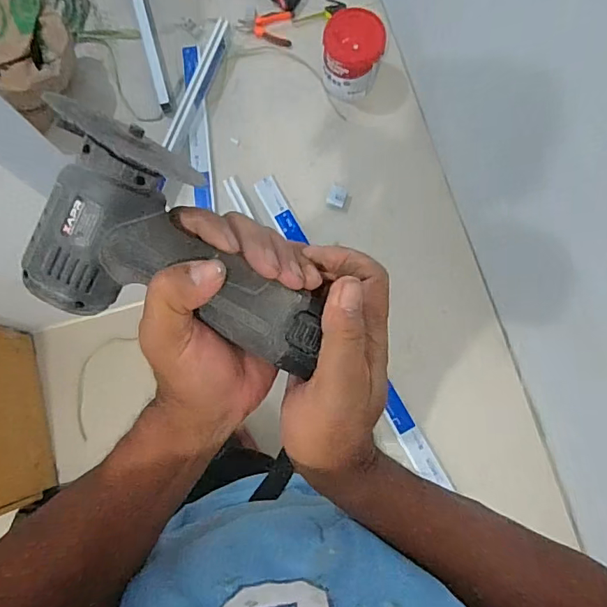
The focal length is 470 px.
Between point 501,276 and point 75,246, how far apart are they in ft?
4.241

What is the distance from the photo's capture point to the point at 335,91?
4.829ft

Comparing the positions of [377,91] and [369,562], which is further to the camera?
[377,91]

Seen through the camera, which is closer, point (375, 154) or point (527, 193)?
point (527, 193)

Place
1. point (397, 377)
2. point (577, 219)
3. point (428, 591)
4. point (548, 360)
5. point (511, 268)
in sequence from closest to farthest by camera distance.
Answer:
1. point (428, 591)
2. point (577, 219)
3. point (548, 360)
4. point (511, 268)
5. point (397, 377)

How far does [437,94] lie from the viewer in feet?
4.621

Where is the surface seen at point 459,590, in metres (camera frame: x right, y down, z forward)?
(0.096, 0.177, 0.293)

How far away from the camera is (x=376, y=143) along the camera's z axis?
150.8 centimetres

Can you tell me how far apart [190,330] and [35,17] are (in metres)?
1.466

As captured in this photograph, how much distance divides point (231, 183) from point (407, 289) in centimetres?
63.2

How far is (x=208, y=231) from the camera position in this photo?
278 mm

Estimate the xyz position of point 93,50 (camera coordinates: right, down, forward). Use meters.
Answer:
(-0.713, -0.859, 1.557)

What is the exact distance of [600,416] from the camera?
100.2cm

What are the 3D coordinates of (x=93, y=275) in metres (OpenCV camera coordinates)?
(-0.118, -0.015, 0.256)

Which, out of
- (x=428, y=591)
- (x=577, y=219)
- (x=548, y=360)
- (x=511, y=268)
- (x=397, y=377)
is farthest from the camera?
(x=397, y=377)

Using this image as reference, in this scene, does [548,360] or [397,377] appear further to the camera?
[397,377]

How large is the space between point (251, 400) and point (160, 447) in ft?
0.205

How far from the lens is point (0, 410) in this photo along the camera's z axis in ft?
3.805

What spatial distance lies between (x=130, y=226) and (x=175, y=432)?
0.128 meters

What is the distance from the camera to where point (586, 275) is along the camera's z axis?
102.2cm

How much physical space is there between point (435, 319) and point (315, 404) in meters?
1.218

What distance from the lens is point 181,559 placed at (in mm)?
295

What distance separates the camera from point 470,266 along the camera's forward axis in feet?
4.600
